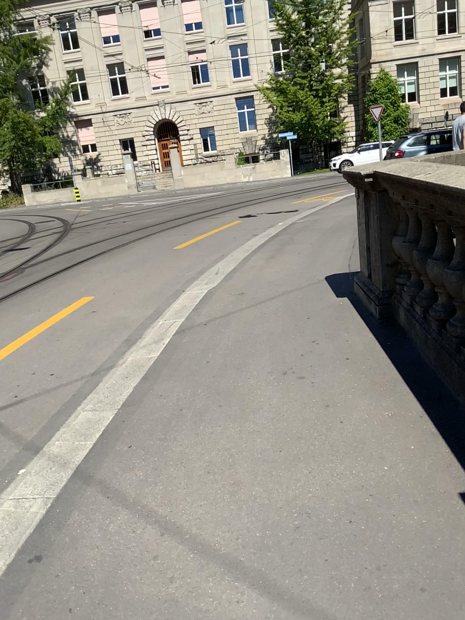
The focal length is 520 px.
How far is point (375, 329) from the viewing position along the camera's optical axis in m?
3.67

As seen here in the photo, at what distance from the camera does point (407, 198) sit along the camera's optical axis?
293cm

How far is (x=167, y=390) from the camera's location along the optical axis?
3133 mm

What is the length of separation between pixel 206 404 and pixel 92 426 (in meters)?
0.63

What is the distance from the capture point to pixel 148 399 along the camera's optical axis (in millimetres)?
3041

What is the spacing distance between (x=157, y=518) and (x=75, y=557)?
326 millimetres

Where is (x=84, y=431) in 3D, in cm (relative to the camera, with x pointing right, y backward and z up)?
(-80, -279, -66)

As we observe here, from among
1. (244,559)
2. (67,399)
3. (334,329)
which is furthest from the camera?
(334,329)

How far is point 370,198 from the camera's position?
360cm

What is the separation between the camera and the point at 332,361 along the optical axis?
323cm

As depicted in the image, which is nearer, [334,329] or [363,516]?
[363,516]

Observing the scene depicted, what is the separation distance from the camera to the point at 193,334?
13.0 ft

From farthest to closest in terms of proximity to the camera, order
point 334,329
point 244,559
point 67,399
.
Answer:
point 334,329 → point 67,399 → point 244,559

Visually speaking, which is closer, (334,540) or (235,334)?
(334,540)

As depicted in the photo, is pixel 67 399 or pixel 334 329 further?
pixel 334 329

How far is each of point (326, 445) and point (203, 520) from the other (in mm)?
671

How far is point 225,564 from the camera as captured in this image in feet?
5.76

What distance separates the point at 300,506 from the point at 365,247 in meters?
2.37

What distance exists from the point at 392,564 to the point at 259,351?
1956mm

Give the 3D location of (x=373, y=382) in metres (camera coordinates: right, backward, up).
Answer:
(0.78, -2.89, -0.42)

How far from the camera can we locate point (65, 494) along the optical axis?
2.29m

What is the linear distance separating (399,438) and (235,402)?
3.05 ft

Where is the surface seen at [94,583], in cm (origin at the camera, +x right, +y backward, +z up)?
(-48, -177, -95)
